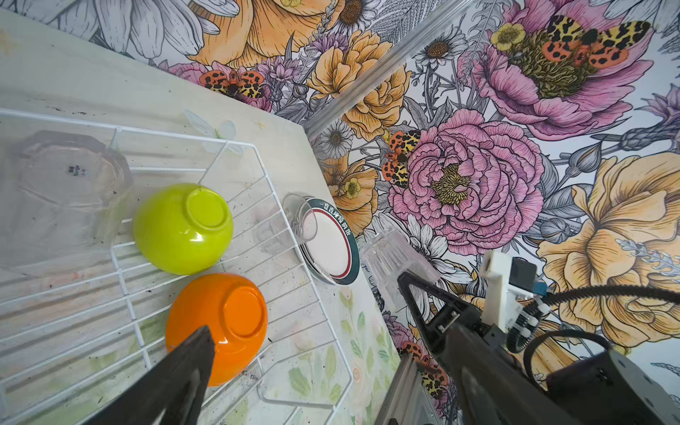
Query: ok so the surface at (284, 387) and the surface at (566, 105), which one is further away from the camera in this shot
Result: surface at (566, 105)
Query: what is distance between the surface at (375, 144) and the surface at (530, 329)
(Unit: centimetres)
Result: 56.8
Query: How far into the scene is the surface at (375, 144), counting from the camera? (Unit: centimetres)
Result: 73.4
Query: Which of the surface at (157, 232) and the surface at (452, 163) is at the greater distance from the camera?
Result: surface at (452, 163)
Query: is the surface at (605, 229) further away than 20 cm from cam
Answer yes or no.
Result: yes
